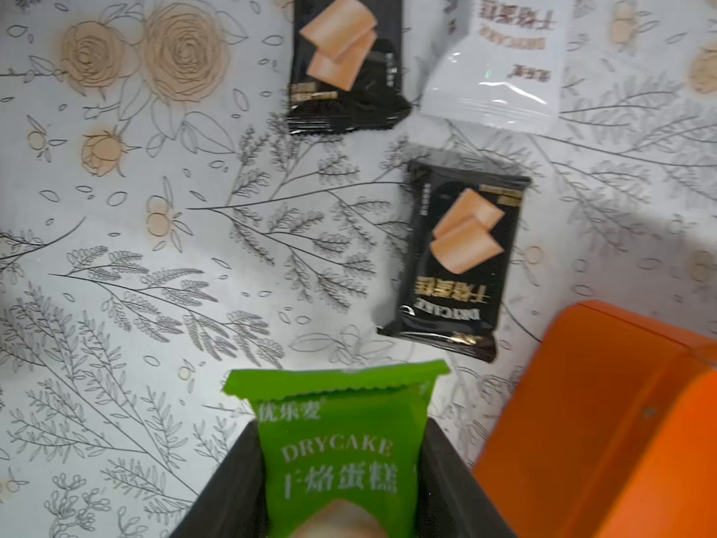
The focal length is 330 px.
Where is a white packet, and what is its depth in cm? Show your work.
Pixel: (495, 80)
Edges: (456, 26), (566, 42)
Span in pixels = sqrt((566 - 456)^2 + (42 - 26)^2) = 111 px
True span ≈ 4.3 cm
Depth = focal length * true span / span in pixels = 330 * 4.3 / 111 = 12.8 cm
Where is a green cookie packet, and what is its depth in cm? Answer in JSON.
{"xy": [341, 422], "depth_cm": 7.9}
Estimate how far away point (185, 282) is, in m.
0.155
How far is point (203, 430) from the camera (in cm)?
16.2
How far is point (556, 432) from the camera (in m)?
0.130
